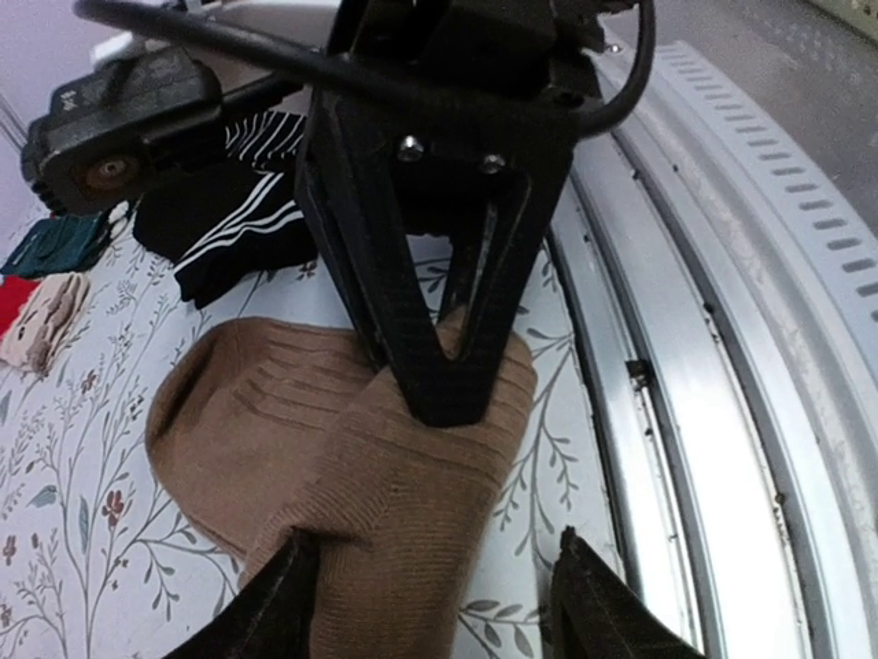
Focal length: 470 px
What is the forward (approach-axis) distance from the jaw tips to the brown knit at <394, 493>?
0.010 metres

